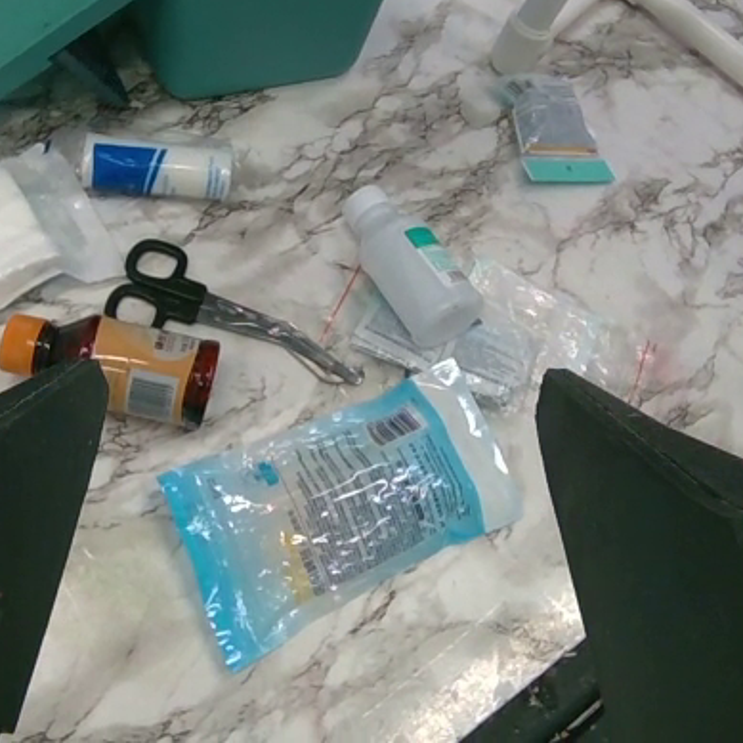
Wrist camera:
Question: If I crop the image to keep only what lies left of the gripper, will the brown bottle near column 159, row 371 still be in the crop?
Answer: yes

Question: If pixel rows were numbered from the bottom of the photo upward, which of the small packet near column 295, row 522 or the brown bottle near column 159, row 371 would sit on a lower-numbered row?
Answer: the small packet

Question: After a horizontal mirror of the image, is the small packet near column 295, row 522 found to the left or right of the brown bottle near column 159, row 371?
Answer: left

